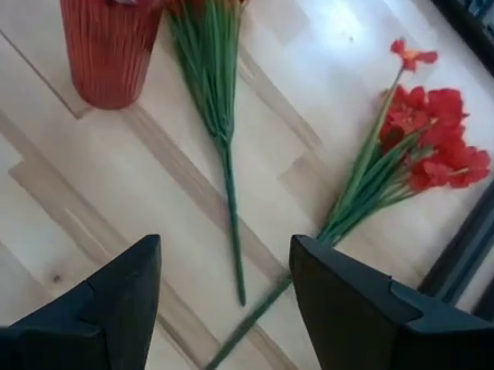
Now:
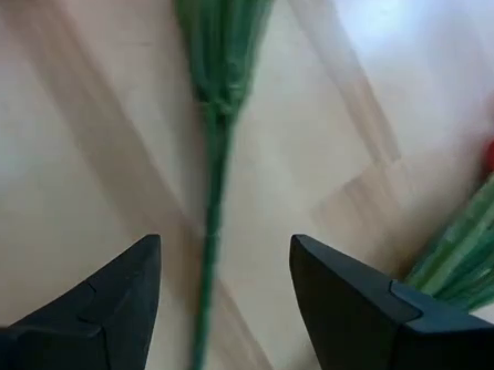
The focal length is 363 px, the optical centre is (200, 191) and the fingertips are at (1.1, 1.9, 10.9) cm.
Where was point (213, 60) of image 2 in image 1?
[214, 118]
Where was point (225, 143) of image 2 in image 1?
[228, 153]
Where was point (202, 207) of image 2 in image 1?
[223, 185]
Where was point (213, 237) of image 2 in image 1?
[231, 198]
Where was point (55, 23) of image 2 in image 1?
[143, 118]
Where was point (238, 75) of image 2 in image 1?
[227, 122]
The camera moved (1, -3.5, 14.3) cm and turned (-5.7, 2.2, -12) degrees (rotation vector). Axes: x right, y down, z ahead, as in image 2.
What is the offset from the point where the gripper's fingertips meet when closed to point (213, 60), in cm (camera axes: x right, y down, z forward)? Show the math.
Same point in image 1: (214, 118)
Lens distortion: small
Corrected for the turn = (214, 118) rotated by (5.7, -2.2, 12) degrees = (219, 83)
Shift in y = 83 − 60 = 23 px
Pixels from centre = 83 − 191 = -108 px
Depth = (focal length × move down − pixels from centre × move ahead) / shift = (363 × (-3.5) − (-108) × 14.3) / 23 = (-1270.5 − (-1544.4)) / 23 = 273.9 / 23 = 11.9 cm
Right of the camera = (x − centre x) × depth / focal length = (213 − 200) × 11.9 / 363 = 0.4 cm
Down from the camera = (y − centre y) × depth / focal length = (60 − 191) × 11.9 / 363 = -4.3 cm
From the fingertips = (right, down, depth) − fingertips = (0.4, -4.3, 11.9) − (1.1, 1.9, 10.9) = (-0.7, -6.2, 1.0) cm
Between the fingers? no
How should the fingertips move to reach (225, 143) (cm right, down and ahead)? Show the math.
Same point in image 1: (228, 153)
Lens distortion: small
Corrected for the turn = (228, 153) rotated by (5.7, -2.2, 12) degrees = (226, 122)
Shift in y = 122 − 143 = -21 px
Pixels from centre = 122 − 191 = -69 px
Depth = (focal length × move down − pixels from centre × move ahead) / shift = (363 × (-3.5) − (-69) × 14.3) / (-21) = (-1270.5 − (-986.7)) / (-21) = -283.8 / (-21) = 13.5 cm
Right of the camera = (x − centre x) × depth / focal length = (225 − 200) × 13.5 / 363 = 0.9 cm
Down from the camera = (y − centre y) × depth / focal length = (143 − 191) × 13.5 / 363 = -1.8 cm
From the fingertips = (right, down, depth) − fingertips = (0.9, -1.8, 13.5) − (1.1, 1.9, 10.9) = (-0.2, -3.7, 2.6) cm
Between the fingers? no
